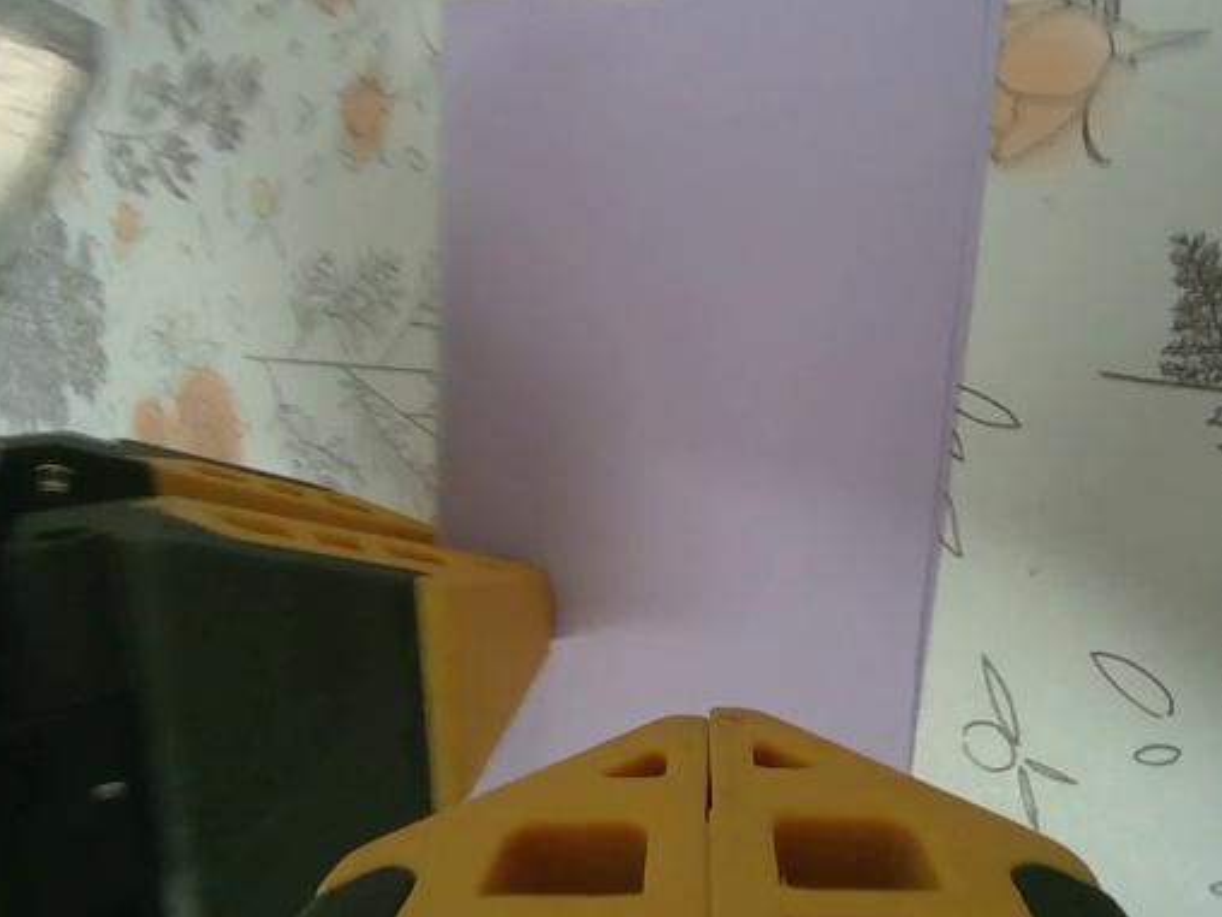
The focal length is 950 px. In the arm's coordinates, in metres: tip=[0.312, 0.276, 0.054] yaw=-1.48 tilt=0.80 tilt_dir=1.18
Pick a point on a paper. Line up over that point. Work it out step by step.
Paper: pixel (715, 188)
Going straight down, the gripper lands at: (918, 650)
Error right in the image ≈ -0.034 m
Error up in the image ≈ 0.061 m
Image right, in the arm's axes = (cos(yaw), sin(yaw)) = (cos(-1.48), sin(-1.48)) = (0.091, -0.996)
Image up, in the arm's axes = (-sin(yaw), cos(yaw)) = (0.996, 0.091)
Move = error right · image right + error up · image up = -0.034 · (0.091, -0.996) + 0.061 · (0.996, 0.091) = (0.058, 0.039) m
Goal = tip + move = (0.312, 0.276) + (0.058, 0.039) = (0.370, 0.315) m
Distance to move = √(0.058² + 0.039²) = 0.070 m
Lined up already (within 0.02 m)? 0.070 ≥ 0.02, so no
